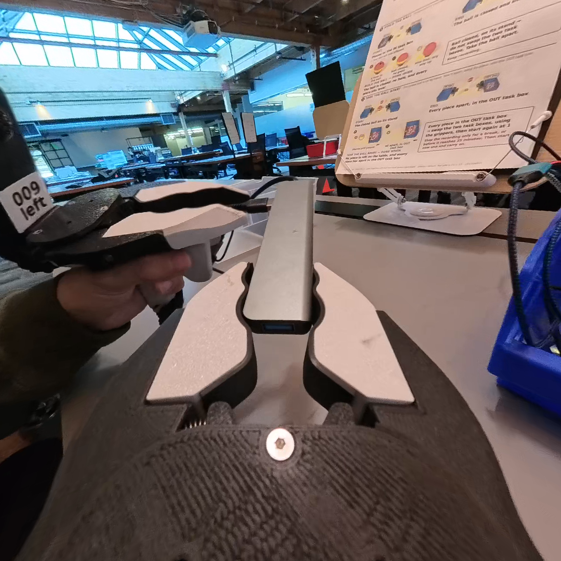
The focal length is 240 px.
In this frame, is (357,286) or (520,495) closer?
(520,495)

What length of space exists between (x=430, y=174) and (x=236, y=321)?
422mm

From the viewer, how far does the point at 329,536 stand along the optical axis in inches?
1.53

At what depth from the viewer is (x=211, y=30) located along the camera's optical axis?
4095 mm

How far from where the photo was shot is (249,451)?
49 mm

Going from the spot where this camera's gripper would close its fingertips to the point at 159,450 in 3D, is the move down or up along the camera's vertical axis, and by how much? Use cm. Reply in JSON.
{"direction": "down", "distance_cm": 4.3}

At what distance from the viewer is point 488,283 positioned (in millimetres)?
293

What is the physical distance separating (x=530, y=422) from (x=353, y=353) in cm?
18.4

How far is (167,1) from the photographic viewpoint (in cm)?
410.2

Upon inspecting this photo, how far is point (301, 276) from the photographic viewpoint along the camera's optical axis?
4.19 inches

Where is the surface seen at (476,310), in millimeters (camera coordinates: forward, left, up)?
(256, -213, -32)

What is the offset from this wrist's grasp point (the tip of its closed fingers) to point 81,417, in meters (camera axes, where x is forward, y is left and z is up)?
(0.063, 0.176, -0.128)

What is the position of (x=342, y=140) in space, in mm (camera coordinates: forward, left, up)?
(493, -130, 294)

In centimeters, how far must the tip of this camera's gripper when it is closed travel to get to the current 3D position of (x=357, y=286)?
21.0

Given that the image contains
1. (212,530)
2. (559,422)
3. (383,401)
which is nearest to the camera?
(212,530)

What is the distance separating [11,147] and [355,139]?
1.623 feet

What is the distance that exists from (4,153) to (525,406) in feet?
1.25

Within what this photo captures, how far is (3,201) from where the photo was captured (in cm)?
14.4

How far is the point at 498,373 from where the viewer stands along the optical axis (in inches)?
6.38

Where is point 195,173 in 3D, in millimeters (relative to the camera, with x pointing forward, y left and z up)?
(4304, 1557, 1947)

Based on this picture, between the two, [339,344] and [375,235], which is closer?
[339,344]

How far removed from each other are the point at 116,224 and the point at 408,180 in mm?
422

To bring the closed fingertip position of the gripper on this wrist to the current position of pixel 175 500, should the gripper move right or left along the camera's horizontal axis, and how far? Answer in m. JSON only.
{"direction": "left", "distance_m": 0.019}

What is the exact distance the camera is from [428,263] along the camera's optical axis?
1.154 feet

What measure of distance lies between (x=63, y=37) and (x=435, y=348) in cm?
803.0

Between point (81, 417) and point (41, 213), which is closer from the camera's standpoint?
point (41, 213)

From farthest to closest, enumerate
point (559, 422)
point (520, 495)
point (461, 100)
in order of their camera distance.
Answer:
point (461, 100), point (559, 422), point (520, 495)
